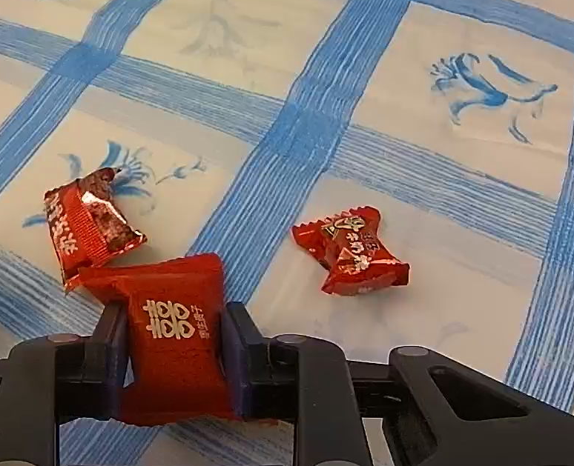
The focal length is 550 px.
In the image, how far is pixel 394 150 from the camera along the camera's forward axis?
21.2 centimetres

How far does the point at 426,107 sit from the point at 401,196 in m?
0.04

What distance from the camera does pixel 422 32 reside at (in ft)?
0.80

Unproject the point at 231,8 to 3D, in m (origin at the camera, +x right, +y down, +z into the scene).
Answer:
(-0.025, -0.111, 0.260)

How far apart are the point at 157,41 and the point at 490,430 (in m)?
0.23

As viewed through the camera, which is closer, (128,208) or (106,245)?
(106,245)

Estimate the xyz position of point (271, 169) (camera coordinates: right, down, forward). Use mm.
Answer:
(-6, -24, 211)

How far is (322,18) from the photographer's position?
252 mm

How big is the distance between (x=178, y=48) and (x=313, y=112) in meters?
0.08

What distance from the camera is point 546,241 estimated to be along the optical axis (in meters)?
0.19

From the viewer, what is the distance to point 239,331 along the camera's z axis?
0.380ft

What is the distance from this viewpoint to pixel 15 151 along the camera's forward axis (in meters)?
0.22

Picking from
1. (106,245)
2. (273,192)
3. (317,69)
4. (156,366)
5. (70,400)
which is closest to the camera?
(70,400)

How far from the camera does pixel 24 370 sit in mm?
78

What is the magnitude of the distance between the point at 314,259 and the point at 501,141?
0.09m

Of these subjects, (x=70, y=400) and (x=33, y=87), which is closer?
(x=70, y=400)

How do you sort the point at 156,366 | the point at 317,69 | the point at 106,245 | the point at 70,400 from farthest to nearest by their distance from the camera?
1. the point at 317,69
2. the point at 106,245
3. the point at 156,366
4. the point at 70,400

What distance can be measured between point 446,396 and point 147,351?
71mm

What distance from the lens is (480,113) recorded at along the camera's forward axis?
21.8cm

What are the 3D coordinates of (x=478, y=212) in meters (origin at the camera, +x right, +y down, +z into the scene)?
(0.071, -0.006, 0.196)

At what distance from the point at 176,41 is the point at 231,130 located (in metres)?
0.07

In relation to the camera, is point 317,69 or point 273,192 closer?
point 273,192

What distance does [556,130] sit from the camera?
21.2 centimetres
